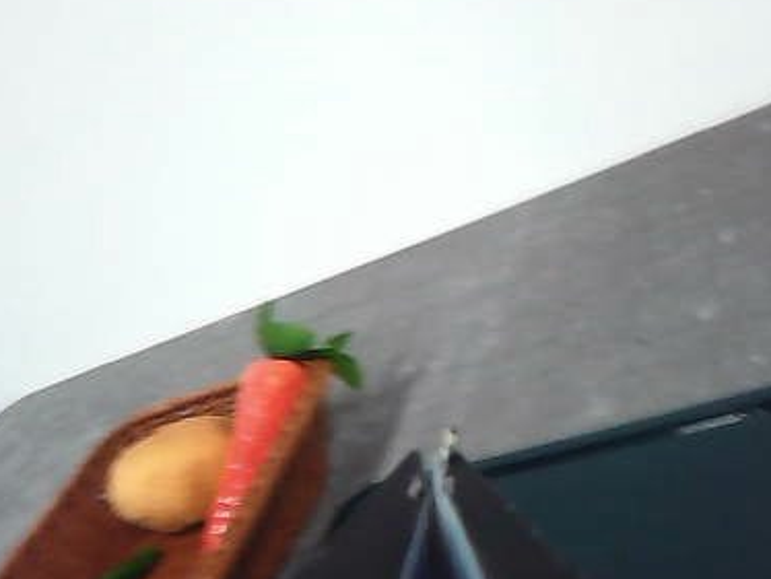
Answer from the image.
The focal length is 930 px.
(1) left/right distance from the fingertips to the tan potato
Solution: 15.8cm to the left
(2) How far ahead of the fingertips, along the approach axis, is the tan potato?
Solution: 35.5cm
